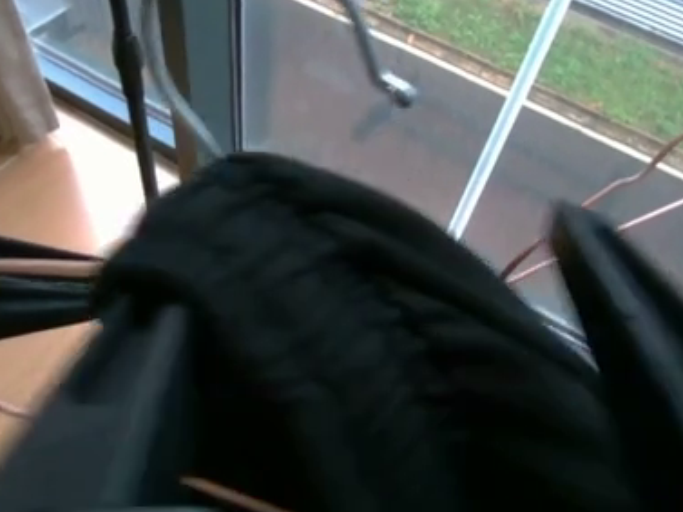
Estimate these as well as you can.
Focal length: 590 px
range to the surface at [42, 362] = 1.24 m
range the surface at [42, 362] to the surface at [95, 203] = 0.42 m
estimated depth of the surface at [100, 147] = 1.56 m
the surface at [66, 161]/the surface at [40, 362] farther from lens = the surface at [66, 161]
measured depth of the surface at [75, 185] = 1.48 m
